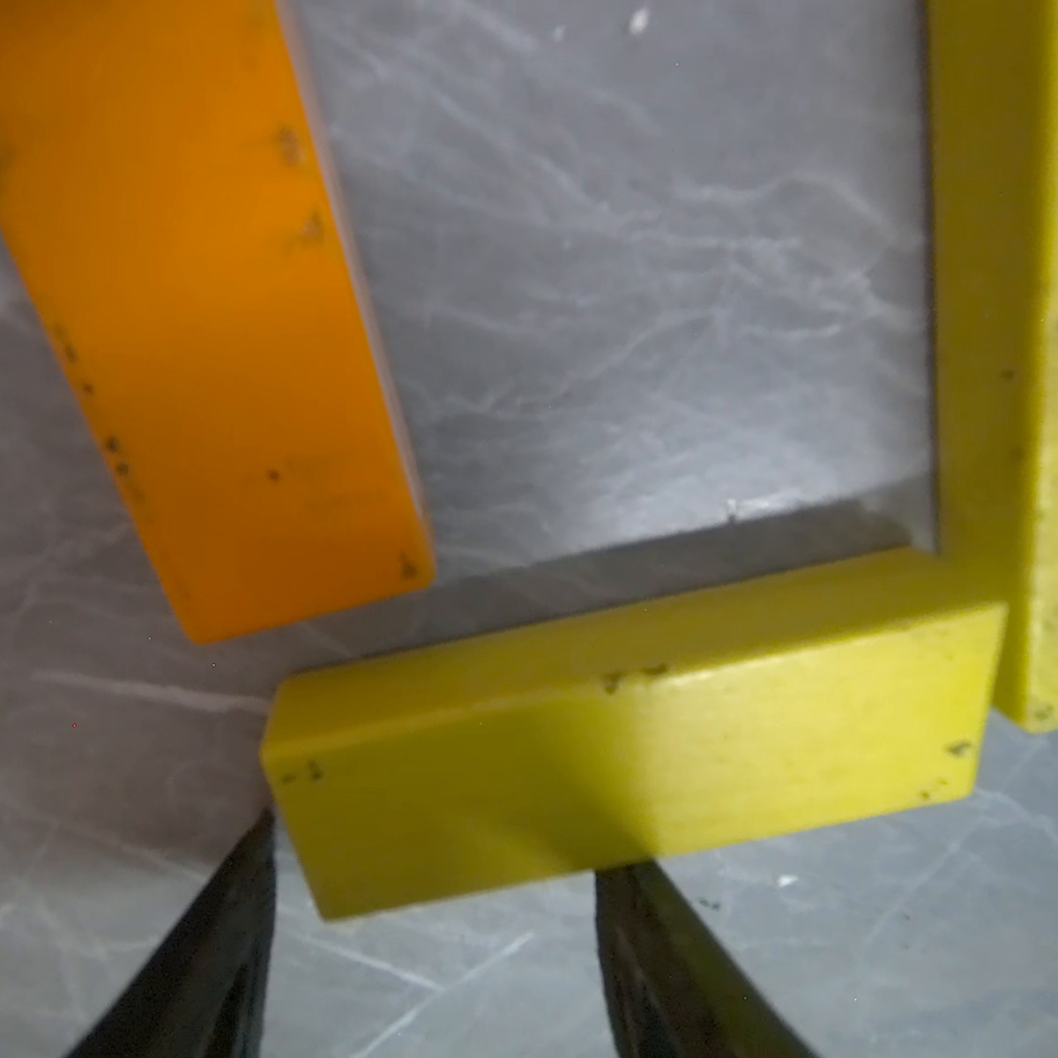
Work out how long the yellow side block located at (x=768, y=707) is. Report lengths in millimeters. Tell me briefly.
Best guess, 89 mm.

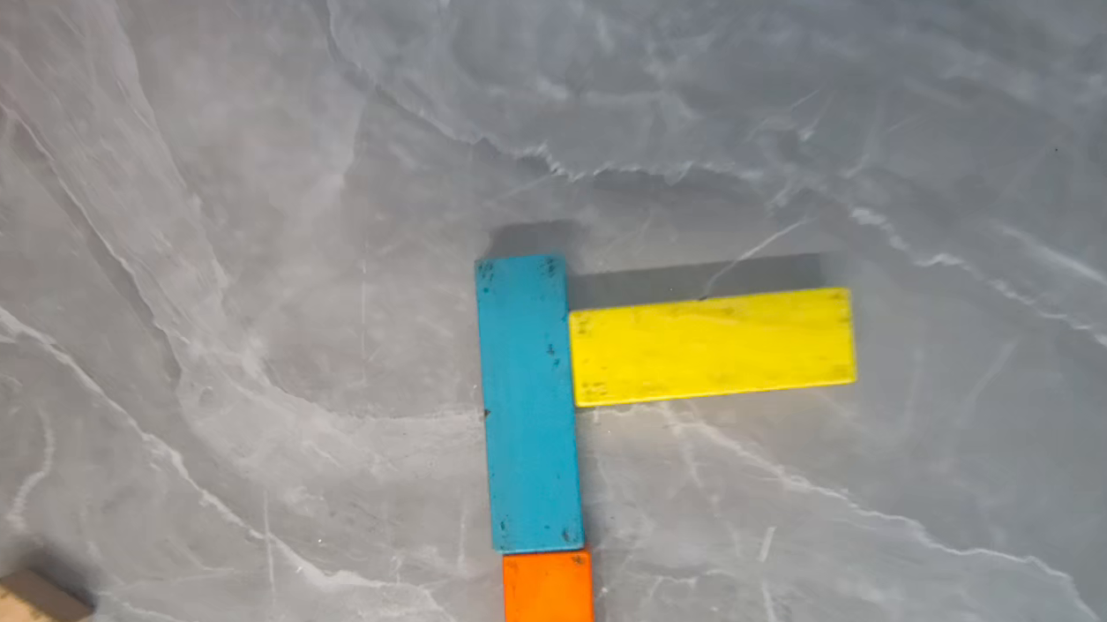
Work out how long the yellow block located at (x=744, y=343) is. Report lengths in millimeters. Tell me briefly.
Best guess, 90 mm.

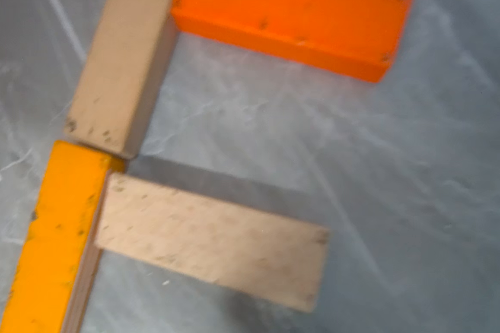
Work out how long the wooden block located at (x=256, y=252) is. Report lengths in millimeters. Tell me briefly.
Best guess, 88 mm.

